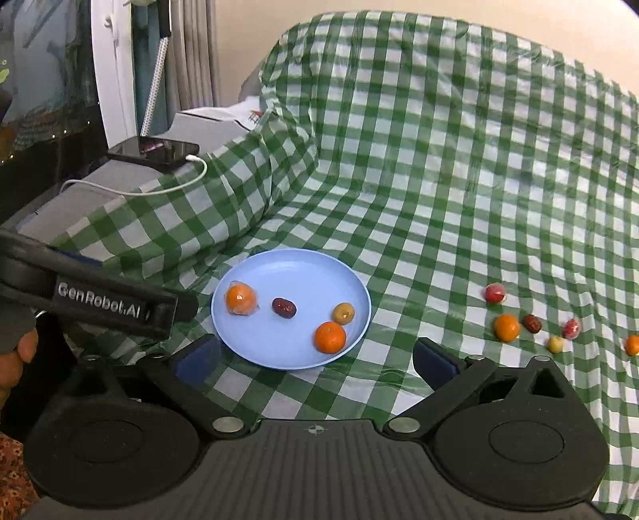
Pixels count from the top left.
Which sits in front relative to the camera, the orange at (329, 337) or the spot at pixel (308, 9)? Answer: The orange at (329, 337)
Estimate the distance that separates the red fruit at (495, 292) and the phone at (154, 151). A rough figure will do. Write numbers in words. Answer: Fifty-six centimetres
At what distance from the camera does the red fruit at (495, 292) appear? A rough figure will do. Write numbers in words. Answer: Thirty-nine centimetres
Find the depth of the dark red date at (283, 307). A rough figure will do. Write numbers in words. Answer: Thirty-seven centimetres
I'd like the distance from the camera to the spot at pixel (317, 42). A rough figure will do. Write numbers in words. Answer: Fifty-six centimetres
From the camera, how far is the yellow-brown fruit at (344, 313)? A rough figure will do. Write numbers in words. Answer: Thirty-six centimetres
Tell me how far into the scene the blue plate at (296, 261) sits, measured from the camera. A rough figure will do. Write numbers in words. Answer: Forty-four centimetres
